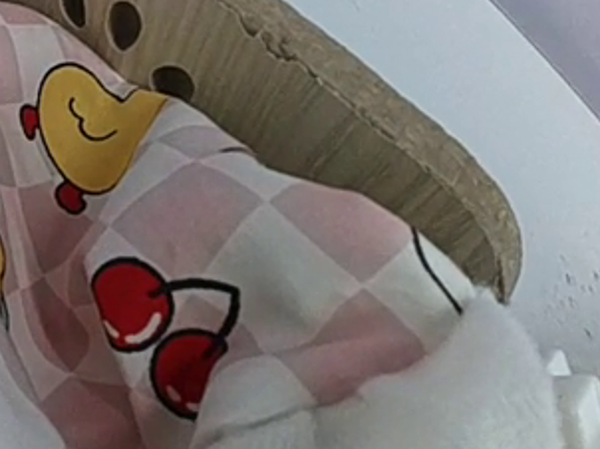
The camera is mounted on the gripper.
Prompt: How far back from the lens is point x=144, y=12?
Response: 134 mm

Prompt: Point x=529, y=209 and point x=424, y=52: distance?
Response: 118 mm

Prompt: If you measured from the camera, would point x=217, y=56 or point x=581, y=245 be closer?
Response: Point x=217, y=56

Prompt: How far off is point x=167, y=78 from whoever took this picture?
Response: 144 mm

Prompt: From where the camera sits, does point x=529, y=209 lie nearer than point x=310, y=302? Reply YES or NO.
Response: NO

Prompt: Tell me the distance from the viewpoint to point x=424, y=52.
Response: 410 mm

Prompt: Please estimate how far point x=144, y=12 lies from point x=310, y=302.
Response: 77 mm

